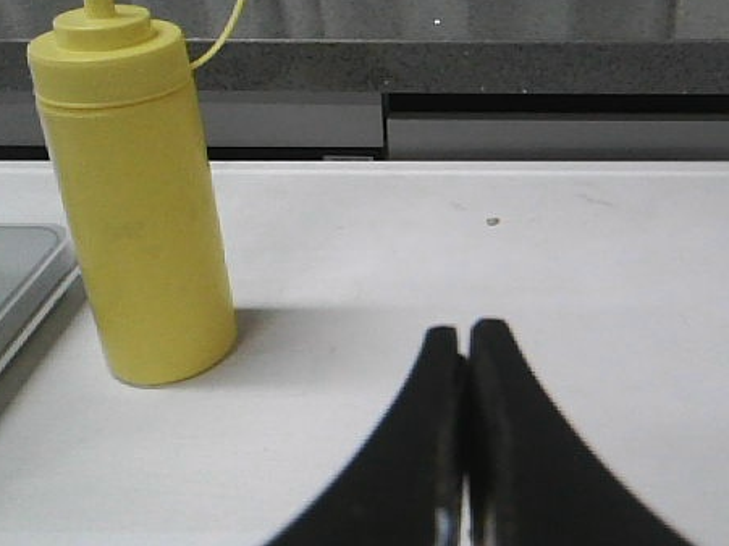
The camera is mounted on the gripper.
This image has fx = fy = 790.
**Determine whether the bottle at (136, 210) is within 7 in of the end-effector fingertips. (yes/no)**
No.

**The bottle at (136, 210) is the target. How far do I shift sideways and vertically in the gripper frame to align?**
Left by 5.6 in; down by 2.5 in.

